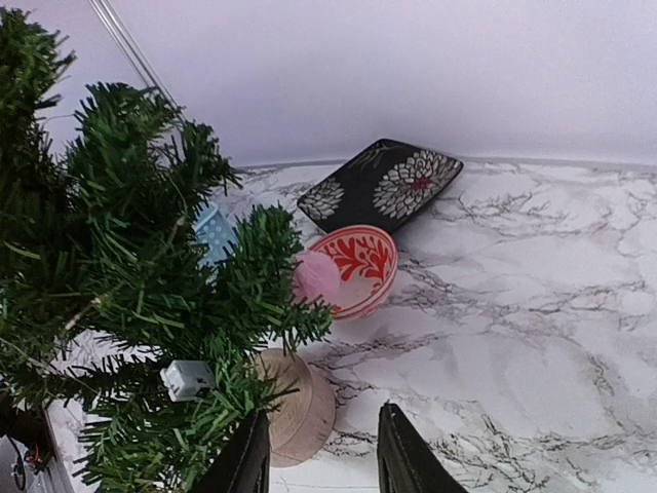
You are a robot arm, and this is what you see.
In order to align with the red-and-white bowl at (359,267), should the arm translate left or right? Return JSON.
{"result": "right"}
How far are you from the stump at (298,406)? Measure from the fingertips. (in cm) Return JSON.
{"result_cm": 19.6}
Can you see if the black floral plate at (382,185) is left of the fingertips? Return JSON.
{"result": false}
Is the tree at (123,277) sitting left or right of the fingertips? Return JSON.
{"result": "left"}
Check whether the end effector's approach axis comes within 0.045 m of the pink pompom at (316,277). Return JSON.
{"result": false}
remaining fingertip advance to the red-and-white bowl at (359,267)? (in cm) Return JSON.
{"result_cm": 28.4}
